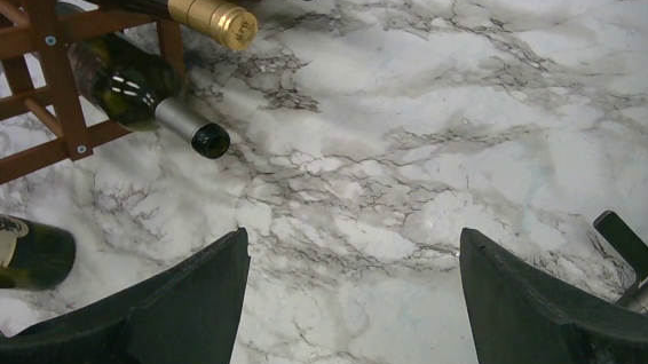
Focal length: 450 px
- Is the wine bottle @ 128,81 located left or right of the gripper in the camera view?
- left
- Would the wine rack @ 31,29 have to move left to line up with the gripper? (yes/no)
- no
